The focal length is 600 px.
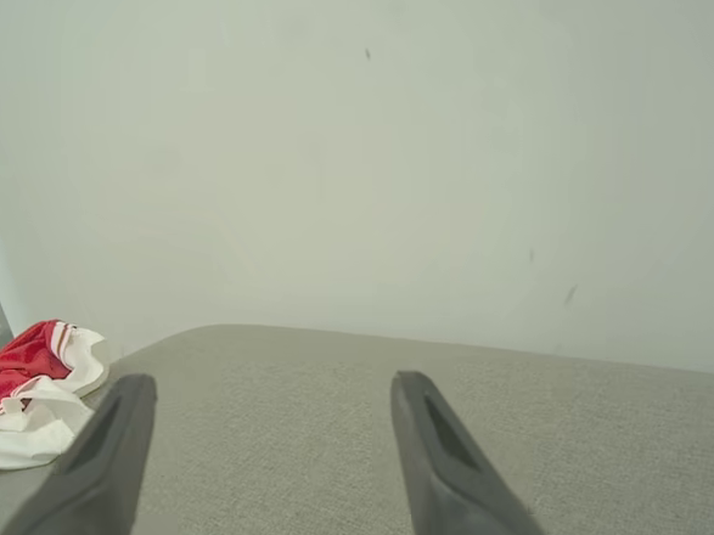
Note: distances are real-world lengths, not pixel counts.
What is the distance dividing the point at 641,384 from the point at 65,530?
393mm

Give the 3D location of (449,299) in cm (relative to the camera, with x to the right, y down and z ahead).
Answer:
(9.4, 3.5, 63.7)

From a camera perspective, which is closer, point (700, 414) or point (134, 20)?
point (700, 414)

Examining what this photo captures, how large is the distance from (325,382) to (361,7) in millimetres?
359

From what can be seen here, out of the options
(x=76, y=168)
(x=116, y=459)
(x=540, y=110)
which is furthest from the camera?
(x=76, y=168)

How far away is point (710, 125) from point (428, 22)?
24.6 cm

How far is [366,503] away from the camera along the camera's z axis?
0.314 meters

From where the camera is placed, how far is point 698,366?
525mm

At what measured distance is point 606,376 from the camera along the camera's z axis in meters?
0.415

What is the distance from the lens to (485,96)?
575mm

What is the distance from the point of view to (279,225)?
2.396ft

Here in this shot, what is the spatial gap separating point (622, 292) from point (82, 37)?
0.726 meters

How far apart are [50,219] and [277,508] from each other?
83.6 cm

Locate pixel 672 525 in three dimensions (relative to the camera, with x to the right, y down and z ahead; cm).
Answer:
(13.7, 11.2, 25.8)

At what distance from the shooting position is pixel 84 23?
2.651 feet

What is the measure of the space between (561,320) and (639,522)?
0.327 m

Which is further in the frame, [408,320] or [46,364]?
[408,320]

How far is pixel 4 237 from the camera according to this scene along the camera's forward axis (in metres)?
1.095

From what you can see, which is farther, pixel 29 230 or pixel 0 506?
pixel 29 230

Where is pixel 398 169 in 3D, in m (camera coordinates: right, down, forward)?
(0.040, -0.095, 0.635)

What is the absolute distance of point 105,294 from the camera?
0.961 meters

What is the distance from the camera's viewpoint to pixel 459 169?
0.602 meters

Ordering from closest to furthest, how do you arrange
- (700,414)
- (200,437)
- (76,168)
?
(700,414) < (200,437) < (76,168)
